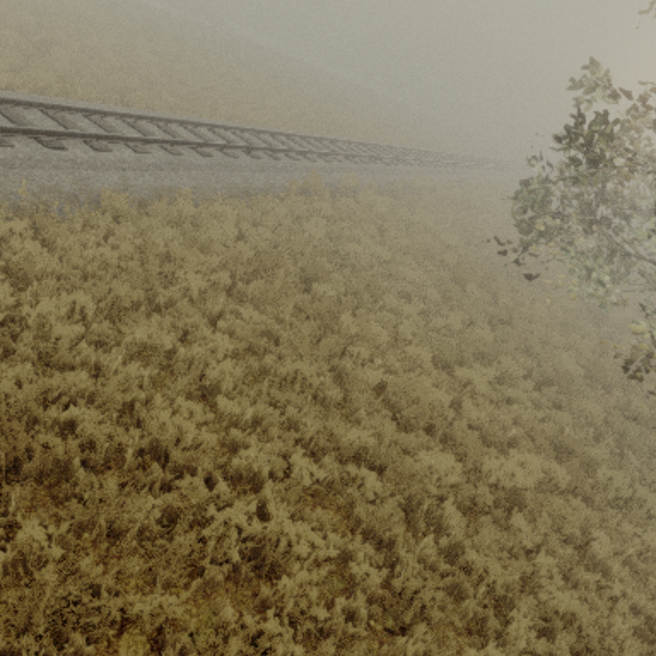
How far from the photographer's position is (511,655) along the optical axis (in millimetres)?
6264

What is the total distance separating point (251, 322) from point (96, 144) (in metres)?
6.21

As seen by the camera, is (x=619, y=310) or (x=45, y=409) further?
(x=619, y=310)

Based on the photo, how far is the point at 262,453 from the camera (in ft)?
23.1

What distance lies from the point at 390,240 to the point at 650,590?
397 inches

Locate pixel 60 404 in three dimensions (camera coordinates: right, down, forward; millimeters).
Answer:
(-2998, 798, 6570)

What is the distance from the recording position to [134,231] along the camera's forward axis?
34.5 feet

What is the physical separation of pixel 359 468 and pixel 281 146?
1399 cm

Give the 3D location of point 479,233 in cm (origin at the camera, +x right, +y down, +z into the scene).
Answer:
(609, -388, 2124)

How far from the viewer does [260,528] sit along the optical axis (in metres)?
5.99

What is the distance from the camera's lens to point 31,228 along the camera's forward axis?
939 cm

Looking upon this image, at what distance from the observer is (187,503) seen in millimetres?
6080

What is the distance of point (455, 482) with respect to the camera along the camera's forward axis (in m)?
7.98

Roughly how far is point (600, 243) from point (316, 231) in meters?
6.85

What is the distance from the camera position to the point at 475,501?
26.7 ft

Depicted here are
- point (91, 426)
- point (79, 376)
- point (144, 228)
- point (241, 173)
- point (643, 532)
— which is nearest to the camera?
point (91, 426)

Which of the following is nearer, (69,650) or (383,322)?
(69,650)

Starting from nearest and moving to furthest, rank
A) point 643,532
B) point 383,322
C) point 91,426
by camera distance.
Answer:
point 91,426 < point 643,532 < point 383,322

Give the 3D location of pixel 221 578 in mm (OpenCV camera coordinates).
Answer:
(-1001, 2346, 5730)

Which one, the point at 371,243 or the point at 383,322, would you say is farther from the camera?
the point at 371,243

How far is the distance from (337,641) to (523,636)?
206 cm

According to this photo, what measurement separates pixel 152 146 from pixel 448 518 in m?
11.1
